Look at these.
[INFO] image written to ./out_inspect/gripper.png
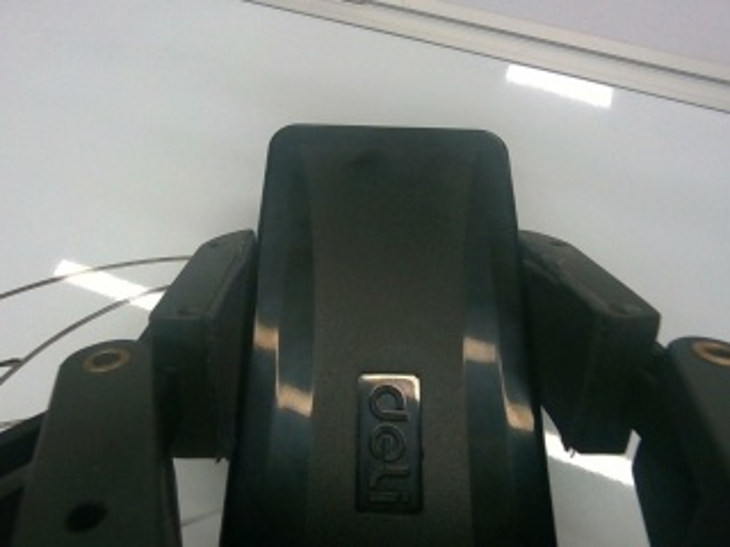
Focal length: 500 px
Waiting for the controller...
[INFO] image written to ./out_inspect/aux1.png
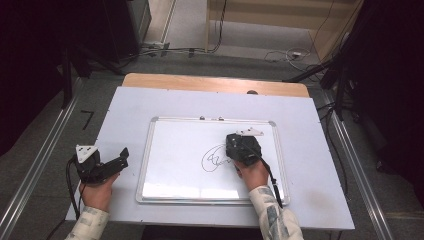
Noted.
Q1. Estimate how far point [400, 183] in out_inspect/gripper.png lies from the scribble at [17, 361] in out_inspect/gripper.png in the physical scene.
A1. Just about 3.7 inches.

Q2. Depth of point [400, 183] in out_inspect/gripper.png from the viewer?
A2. Close to 3.8 inches.

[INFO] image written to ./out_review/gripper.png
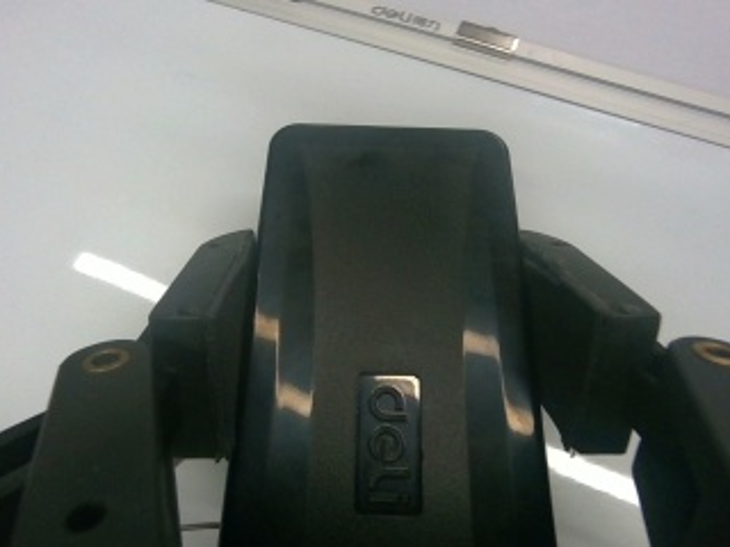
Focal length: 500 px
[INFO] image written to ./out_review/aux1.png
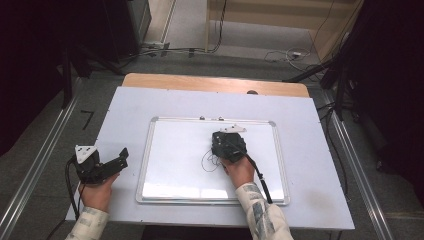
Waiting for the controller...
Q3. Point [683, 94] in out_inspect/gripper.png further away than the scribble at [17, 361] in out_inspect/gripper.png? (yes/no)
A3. Yes

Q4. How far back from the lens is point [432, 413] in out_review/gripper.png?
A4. 3.0 inches or so.

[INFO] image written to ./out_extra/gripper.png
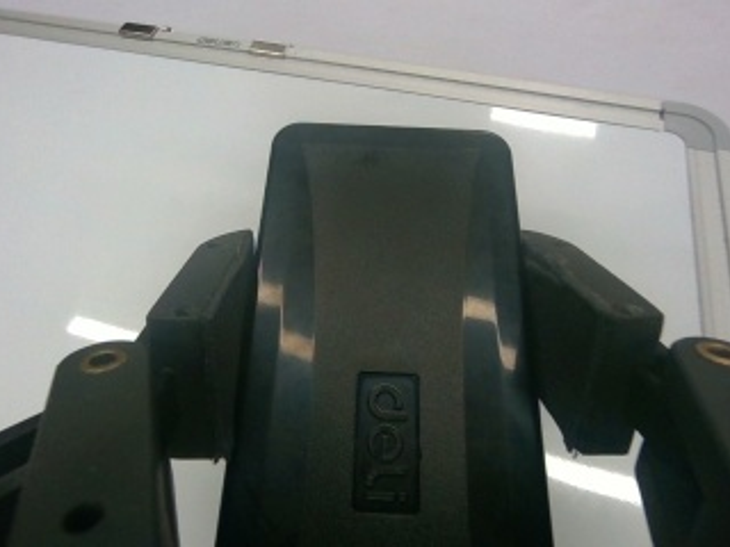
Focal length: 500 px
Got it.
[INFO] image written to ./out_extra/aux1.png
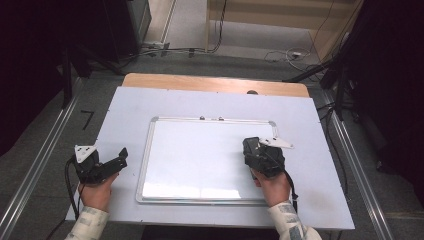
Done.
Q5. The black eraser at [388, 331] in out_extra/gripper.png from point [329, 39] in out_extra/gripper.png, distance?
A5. roughly 8.3 inches

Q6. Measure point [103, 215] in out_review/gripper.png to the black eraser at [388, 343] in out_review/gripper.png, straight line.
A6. About 3.5 inches.

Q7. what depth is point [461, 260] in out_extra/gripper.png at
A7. Maybe 3.5 inches.

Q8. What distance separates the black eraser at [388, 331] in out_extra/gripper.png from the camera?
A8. I'd estimate 3.3 inches.

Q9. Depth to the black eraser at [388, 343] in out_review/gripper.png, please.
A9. Its depth is about 3.2 inches.

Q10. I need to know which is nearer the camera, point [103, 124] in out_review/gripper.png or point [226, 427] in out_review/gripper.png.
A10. Point [226, 427] in out_review/gripper.png is closer to the camera.

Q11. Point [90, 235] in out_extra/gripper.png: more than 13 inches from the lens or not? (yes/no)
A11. No

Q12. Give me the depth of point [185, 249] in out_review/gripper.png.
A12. Close to 4.8 inches.

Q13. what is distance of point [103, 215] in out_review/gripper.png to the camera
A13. Roughly 5.0 inches.

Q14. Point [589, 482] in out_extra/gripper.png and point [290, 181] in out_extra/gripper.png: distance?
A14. Close to 4.7 inches.

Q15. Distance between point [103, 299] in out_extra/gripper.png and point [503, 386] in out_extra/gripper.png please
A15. approx 5.8 inches

